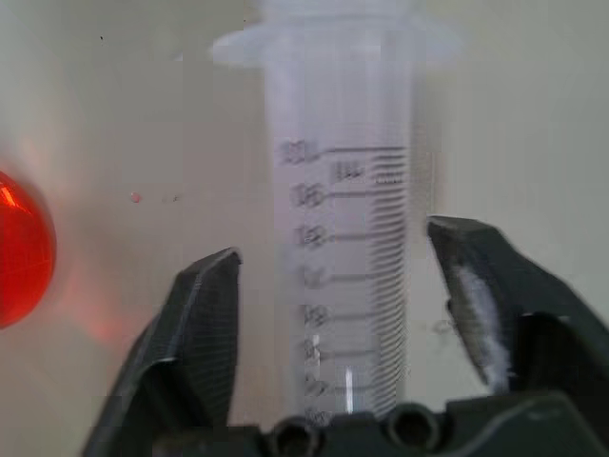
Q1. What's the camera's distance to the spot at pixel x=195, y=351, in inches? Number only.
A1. 2.7

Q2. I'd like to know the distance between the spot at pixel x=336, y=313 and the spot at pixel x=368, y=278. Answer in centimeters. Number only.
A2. 1.1

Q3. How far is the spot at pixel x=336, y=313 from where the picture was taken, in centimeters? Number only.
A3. 8.8

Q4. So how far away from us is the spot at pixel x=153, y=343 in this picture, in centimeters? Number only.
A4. 6.5

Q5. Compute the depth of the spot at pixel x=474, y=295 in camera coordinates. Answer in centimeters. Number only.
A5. 7.3

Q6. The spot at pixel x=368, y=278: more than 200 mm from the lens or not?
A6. no

